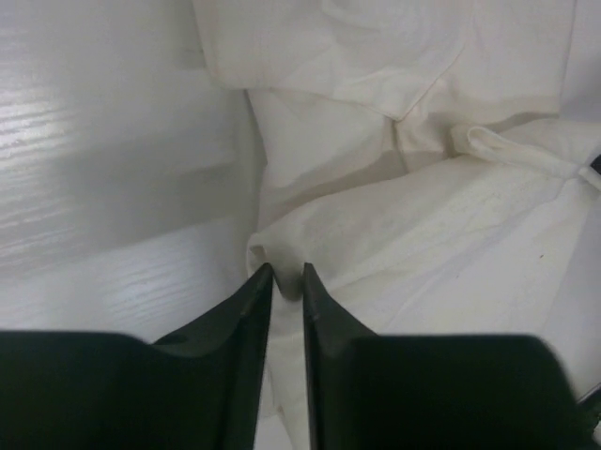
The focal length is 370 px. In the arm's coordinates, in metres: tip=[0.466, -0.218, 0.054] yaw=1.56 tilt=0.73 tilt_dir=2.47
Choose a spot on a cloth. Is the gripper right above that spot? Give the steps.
Cloth: at (374, 53)
Where the gripper would land: (283, 267)
Error right in the picture ≈ 0.050 m
Error up in the picture ≈ 0.085 m
Picture right, in the arm's axes = (cos(yaw), sin(yaw)) = (cos(1.56), sin(1.56)) = (0.011, 1.000)
Picture up, in the arm's axes = (-sin(yaw), cos(yaw)) = (-1.000, 0.011)
Move = error right × picture right + error up × picture up = 0.050 × (0.011, 1.000) + 0.085 × (-1.000, 0.011) = (-0.084, 0.051) m
Target = tip + move = (0.466, -0.218) + (-0.084, 0.051) = (0.382, -0.167) m
Distance to move = √((-0.084)² + 0.051²) = 0.098 m
Lined up (within 0.02 m)? 0.098 ≥ 0.02, so no
